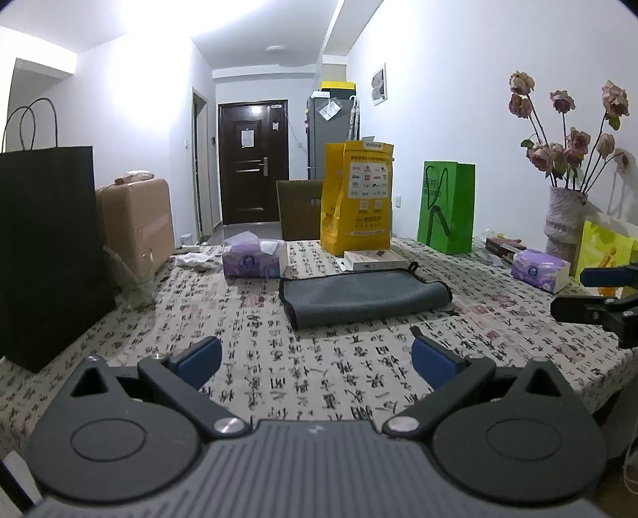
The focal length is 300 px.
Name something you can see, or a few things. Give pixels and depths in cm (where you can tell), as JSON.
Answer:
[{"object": "purple tissue box", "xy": [253, 261], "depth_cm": 64.0}, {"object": "green bag", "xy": [447, 207], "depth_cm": 79.2}, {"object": "flat white box", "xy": [373, 260], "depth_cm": 69.9}, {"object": "black paper bag", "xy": [48, 247]}, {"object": "flower vase", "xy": [566, 217], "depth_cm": 58.2}, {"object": "yellow bag", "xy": [357, 199], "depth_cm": 74.5}]

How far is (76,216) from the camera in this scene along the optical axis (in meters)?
0.380

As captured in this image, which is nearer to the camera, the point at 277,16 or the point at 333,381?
the point at 333,381

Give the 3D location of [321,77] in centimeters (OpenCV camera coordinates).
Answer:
(5.1, -258.6, 349.9)

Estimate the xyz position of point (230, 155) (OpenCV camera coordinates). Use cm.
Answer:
(-145.6, -183.9, 459.3)

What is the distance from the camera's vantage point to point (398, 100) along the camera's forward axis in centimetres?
193.9

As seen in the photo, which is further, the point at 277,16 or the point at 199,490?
the point at 277,16

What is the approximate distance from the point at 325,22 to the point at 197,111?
86.31 inches

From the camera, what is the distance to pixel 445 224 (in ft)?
2.655

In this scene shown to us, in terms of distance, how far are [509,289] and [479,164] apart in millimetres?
855

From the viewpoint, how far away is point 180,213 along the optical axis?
3.009 metres

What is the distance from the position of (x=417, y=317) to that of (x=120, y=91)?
310.9 cm

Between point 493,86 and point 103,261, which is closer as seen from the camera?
point 103,261

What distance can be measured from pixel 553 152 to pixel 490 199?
56.3 cm

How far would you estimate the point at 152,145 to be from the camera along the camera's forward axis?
2.491m

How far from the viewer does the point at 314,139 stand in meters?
3.144

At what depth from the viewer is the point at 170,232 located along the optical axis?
30.79 inches

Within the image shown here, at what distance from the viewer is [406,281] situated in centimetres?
59.9
